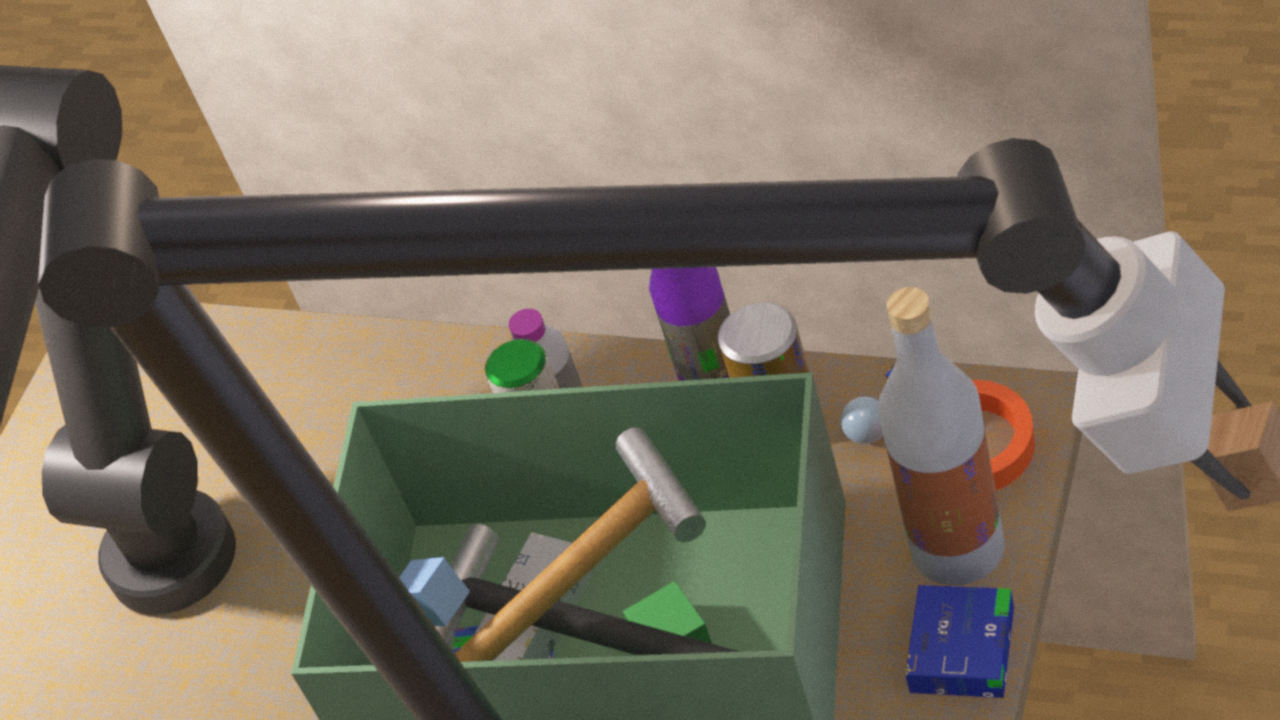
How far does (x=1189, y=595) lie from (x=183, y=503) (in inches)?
50.24

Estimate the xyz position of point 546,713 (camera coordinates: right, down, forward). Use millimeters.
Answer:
(-70, 265, 1748)

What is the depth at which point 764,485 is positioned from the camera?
1929 mm

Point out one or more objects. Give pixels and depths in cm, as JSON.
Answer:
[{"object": "hammer", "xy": [595, 544], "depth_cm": 179.8}, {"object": "cube", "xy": [1248, 453], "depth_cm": 139.7}]

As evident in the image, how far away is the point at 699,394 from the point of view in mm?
1845

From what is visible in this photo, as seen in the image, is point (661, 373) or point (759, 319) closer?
point (759, 319)

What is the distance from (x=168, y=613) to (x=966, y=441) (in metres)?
0.73

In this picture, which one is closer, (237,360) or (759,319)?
(237,360)

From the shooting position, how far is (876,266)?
7.927ft

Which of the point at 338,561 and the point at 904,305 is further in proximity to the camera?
the point at 904,305

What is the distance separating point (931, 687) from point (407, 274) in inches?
29.33

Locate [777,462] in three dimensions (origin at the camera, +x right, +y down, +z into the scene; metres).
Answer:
(0.112, 0.084, 1.903)

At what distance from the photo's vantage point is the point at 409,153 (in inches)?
97.88

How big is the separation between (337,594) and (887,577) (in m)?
0.63

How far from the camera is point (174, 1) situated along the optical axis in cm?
240.0

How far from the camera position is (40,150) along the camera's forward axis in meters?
1.77

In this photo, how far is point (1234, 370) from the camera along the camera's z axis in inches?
121.61

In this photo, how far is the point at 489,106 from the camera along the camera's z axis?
239.0cm
